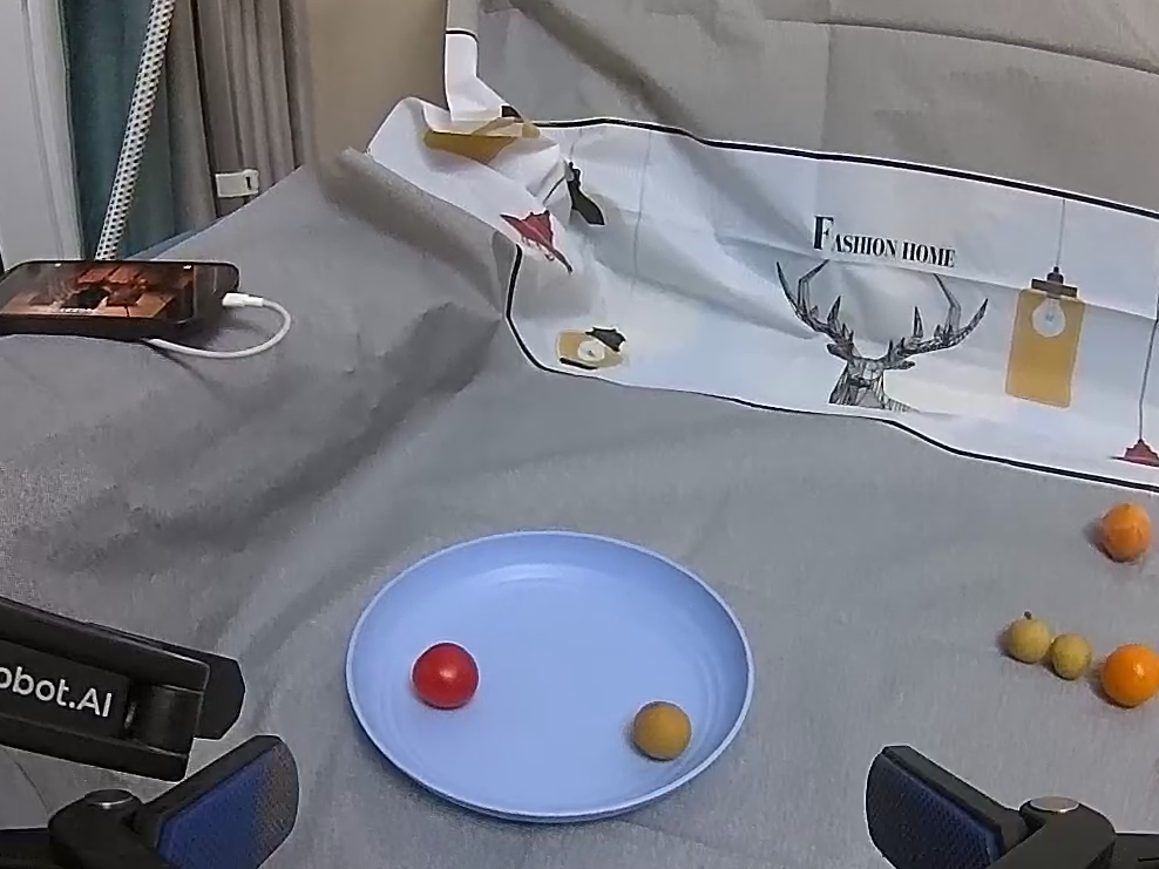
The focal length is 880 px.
**Question:** Compared with the red tomato at column 445, row 678, which side edge of the frame is the yellow fruit at column 1024, row 642 farther from, left or right?
**Answer:** left

**Question:** In a pixel editor, which arrow, left or right, would you hold to drag a marker placed on the yellow fruit at column 1024, row 642 over to the red tomato at column 445, row 678?
**Answer:** left

